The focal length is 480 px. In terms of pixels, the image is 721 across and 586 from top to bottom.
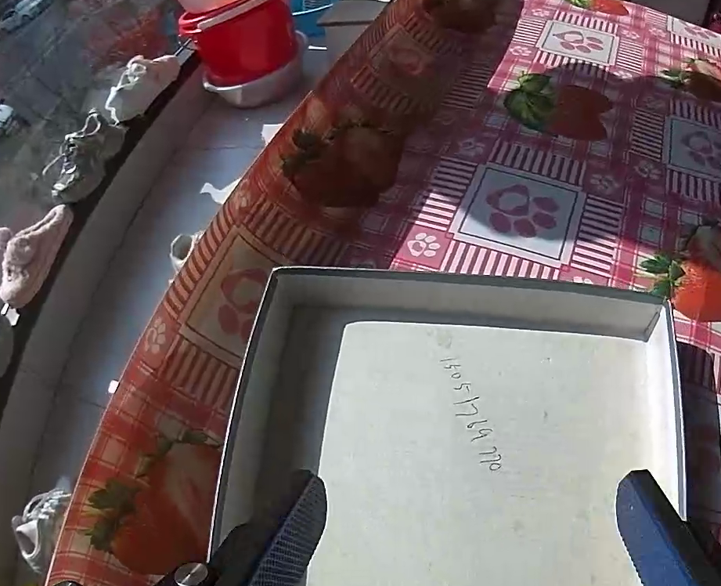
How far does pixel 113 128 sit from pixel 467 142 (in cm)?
107.7

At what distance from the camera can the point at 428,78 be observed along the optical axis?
1.236ft

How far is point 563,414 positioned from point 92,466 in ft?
0.780

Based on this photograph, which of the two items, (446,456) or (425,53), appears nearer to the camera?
(446,456)

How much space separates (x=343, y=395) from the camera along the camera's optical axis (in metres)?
0.247

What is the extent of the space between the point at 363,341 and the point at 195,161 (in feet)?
3.849

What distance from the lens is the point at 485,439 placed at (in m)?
0.221

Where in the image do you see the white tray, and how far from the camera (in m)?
(279, 363), 0.257 m

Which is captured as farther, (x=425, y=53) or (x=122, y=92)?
(x=122, y=92)

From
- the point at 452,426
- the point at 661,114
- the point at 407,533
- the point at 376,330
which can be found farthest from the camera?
the point at 661,114

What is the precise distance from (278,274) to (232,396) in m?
0.072

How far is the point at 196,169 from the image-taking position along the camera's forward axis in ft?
4.069

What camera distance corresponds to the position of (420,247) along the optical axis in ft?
0.956

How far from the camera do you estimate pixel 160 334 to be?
239mm

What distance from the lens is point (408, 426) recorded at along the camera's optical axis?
0.232m

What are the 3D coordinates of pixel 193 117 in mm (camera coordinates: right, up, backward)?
(-522, 529, -1342)

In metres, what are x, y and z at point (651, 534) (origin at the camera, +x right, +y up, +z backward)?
(0.056, -0.048, -0.074)

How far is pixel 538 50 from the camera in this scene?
39.0cm
